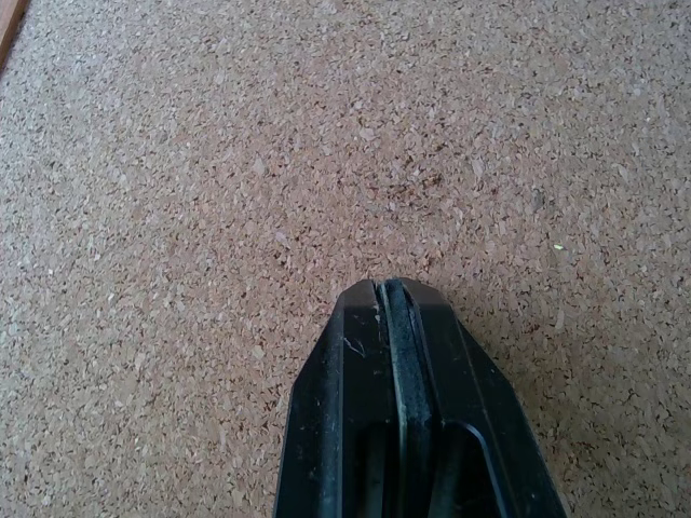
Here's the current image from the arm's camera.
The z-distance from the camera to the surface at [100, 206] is 5.2 inches.
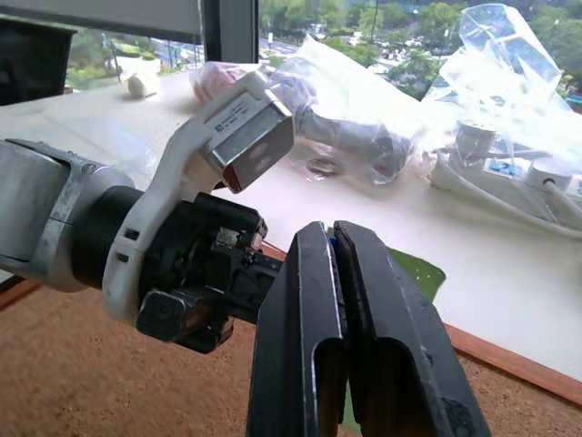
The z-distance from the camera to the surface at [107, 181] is 6.0 inches.
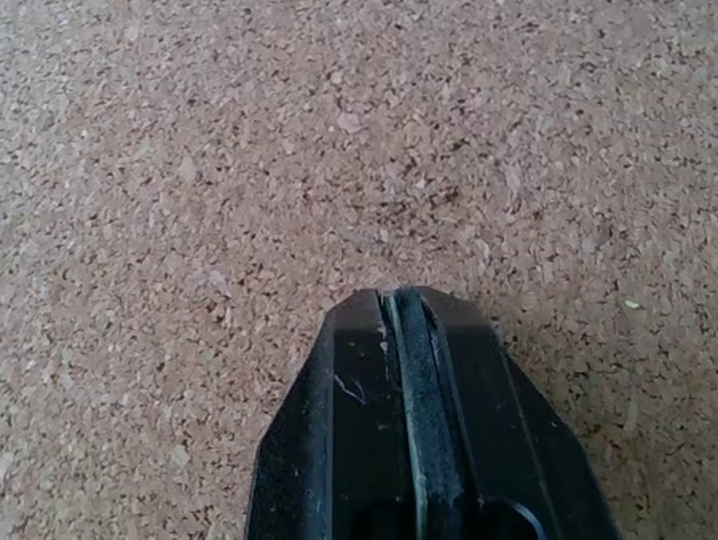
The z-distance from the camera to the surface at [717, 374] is 3.9 inches.
